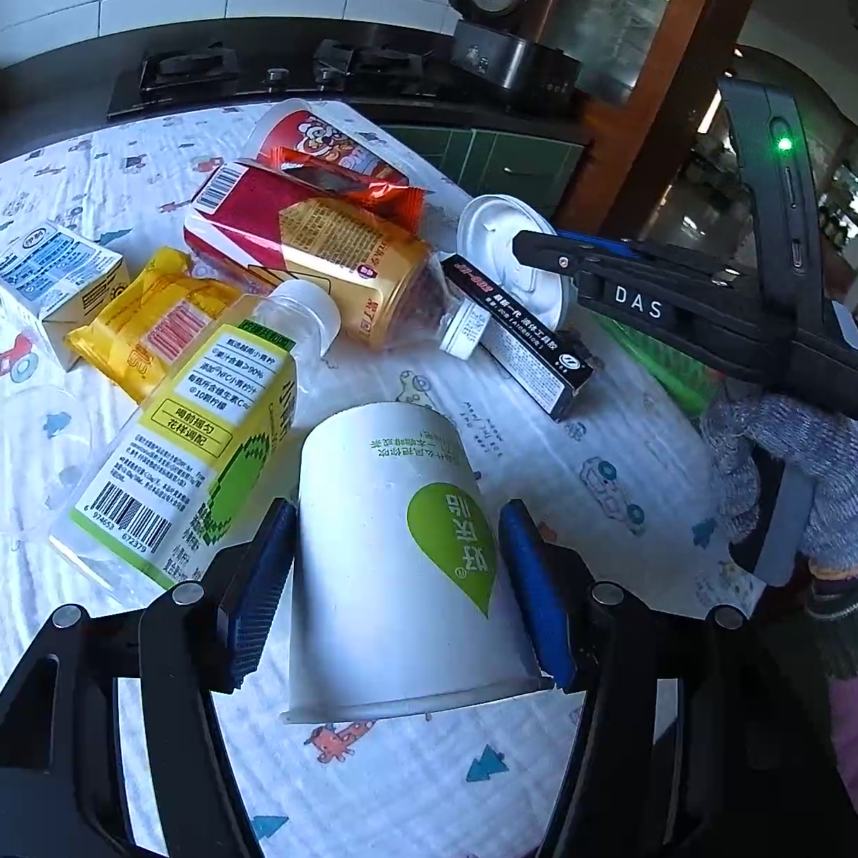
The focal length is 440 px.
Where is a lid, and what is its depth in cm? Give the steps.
Position in the image: (306, 292)
Edges: (288, 280), (335, 338)
Size in pixels = sqrt((335 - 288)^2 + (338 - 280)^2) = 75 px
Physical size ≈ 3.8 cm
Depth = focal length * physical size / size in pixels = 440 * 3.8 / 75 = 22.3 cm
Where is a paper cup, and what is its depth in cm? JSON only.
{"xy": [404, 606], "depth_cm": 8.1}
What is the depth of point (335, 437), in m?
0.119
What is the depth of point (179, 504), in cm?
12.3
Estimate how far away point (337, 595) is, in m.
0.087
